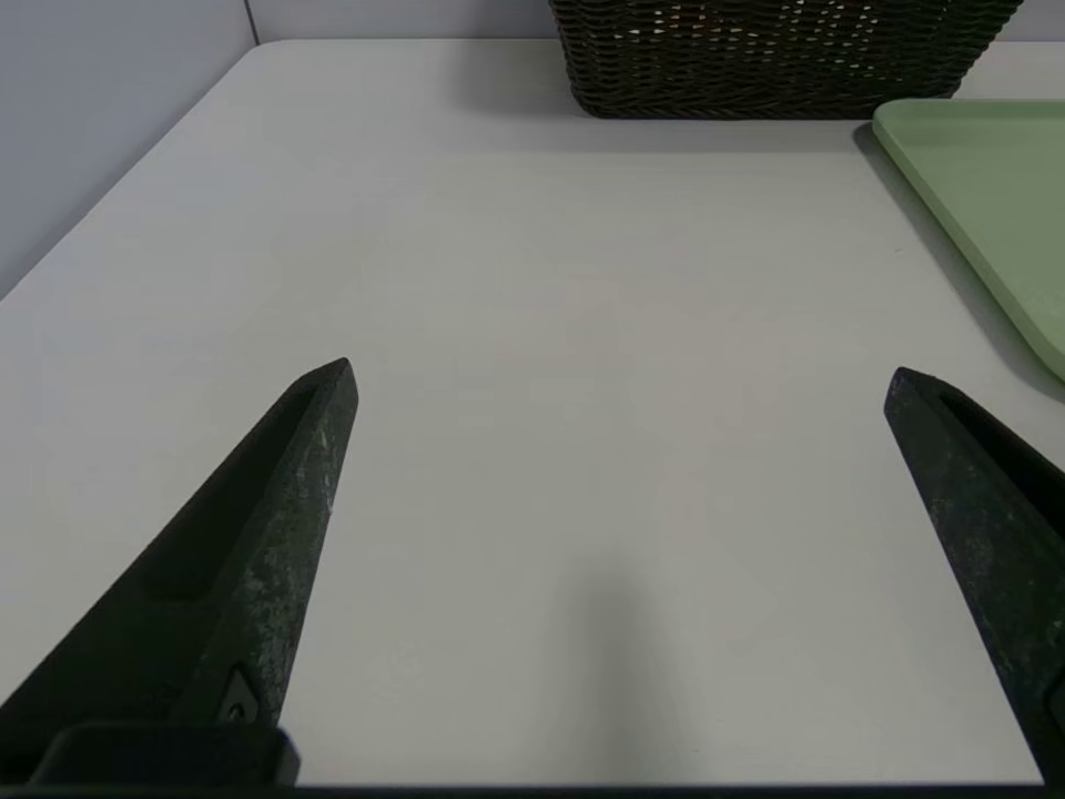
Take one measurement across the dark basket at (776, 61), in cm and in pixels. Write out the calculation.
Real span ≈ 24.0 cm
Opposite edges: (565, 59), (975, 59)
Span in the image = 975 - 565 = 410 px
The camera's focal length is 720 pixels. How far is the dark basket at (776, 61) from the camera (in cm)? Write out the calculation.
Depth = focal length × real span / span in the image = 720 × 24.0 / 410 = 42.1 cm
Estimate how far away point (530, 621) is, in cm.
19.5
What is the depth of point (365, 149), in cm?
41.8
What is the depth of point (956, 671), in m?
0.183
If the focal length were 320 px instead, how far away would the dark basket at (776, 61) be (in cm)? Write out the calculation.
Depth = focal length × real span / span in the image = 320 × 24.0 / 410 = 18.7 cm
